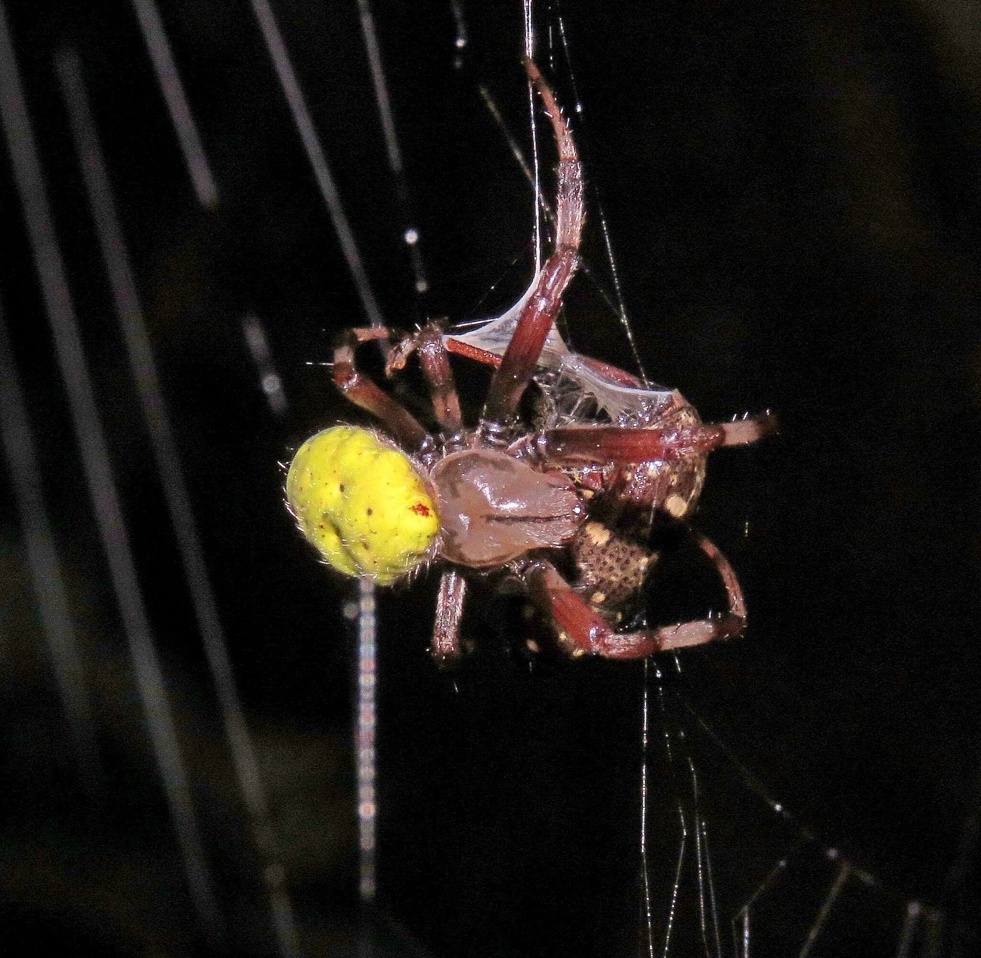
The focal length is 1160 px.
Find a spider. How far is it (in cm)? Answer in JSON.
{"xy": [517, 467], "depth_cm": 5.0}
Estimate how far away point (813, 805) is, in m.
0.06
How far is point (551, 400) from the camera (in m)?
0.05
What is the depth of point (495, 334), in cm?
5.3
